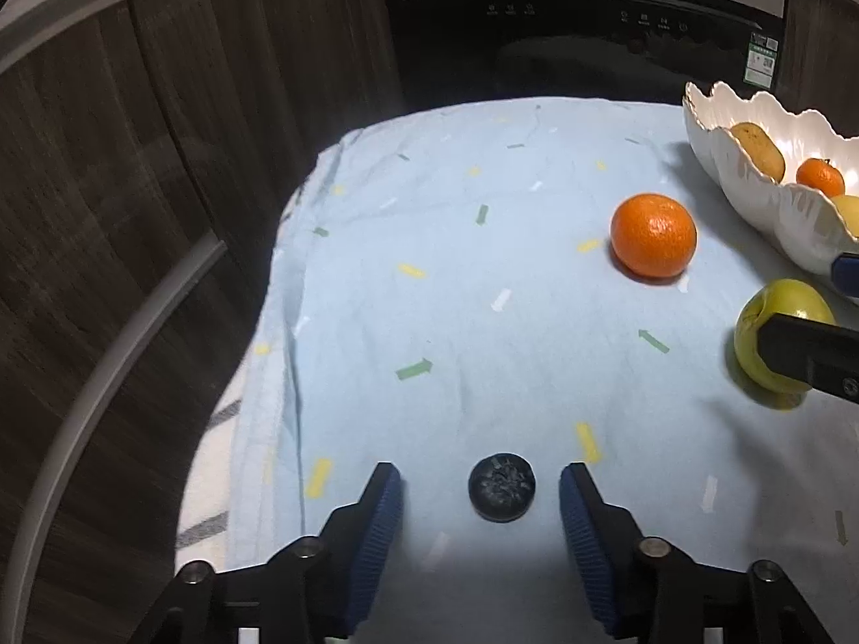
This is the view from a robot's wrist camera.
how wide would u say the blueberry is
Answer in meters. 0.020m.
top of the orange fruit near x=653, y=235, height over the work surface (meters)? 0.032m.
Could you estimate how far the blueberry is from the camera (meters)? 0.117m.
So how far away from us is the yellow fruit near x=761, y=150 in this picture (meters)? 0.209m.
